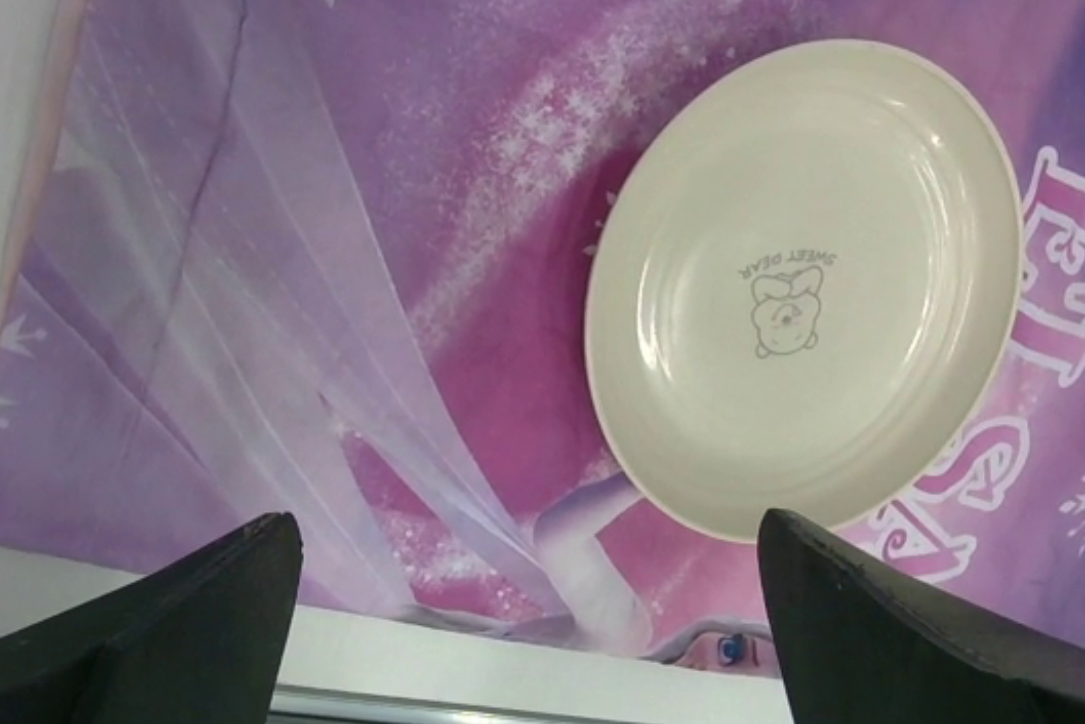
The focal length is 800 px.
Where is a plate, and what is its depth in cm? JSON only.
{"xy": [802, 312], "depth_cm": 33.7}
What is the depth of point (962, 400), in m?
0.35
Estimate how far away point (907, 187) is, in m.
0.33
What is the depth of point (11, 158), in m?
0.24
